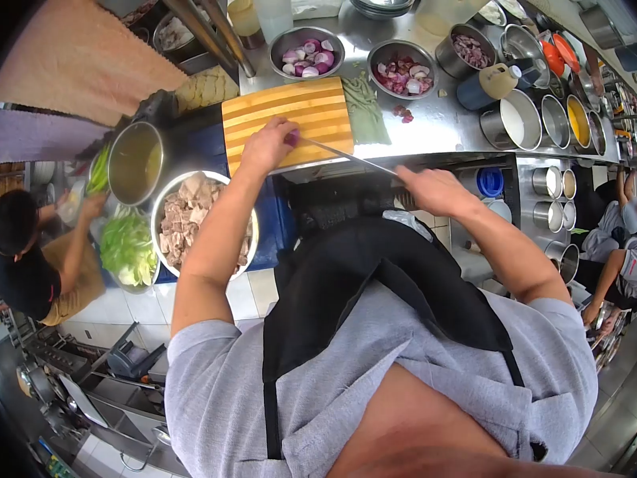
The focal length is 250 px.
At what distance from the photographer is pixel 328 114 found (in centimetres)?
51.4

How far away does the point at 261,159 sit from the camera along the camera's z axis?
0.415 m

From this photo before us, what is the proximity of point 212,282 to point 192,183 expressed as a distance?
446mm

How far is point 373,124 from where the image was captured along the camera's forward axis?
0.538 meters

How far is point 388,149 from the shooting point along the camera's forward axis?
21.60 inches

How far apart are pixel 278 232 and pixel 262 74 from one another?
52.7cm

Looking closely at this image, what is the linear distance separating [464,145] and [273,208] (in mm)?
654

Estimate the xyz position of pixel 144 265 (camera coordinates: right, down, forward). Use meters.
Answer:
(-0.689, 0.099, 0.785)

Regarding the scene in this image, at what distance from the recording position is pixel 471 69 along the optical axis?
0.437 metres

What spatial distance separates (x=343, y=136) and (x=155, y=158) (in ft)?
2.374

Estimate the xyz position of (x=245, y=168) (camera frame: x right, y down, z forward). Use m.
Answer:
(-0.132, -0.126, 0.415)

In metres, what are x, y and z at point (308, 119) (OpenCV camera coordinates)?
(-0.025, -0.278, 0.519)

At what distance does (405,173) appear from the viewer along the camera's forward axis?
0.408 metres

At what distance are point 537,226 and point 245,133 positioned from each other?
1.088 m

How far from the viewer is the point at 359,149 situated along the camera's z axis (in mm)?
545

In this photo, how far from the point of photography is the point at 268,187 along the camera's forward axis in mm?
854

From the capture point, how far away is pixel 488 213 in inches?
12.39
